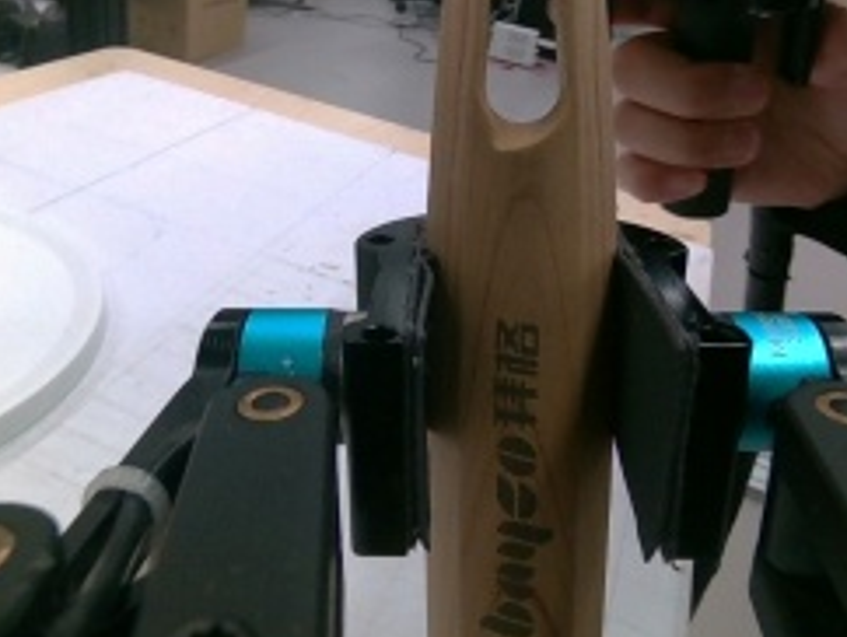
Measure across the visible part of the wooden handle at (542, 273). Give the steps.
True size ≈ 1.7 cm
Edges: (442, 273), (607, 273)
Apparent size = 607 - 442 = 165 px
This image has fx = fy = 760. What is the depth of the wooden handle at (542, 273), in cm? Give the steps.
Distance from the camera = focal length × true size / apparent size = 760 × 1.7 / 165 = 7.8 cm
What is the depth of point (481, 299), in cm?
7.8
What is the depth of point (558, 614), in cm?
8.6
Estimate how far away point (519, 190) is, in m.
0.076
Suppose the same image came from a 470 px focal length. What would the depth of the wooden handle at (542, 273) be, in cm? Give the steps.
Distance from the camera = focal length × true size / apparent size = 470 × 1.7 / 165 = 4.8 cm
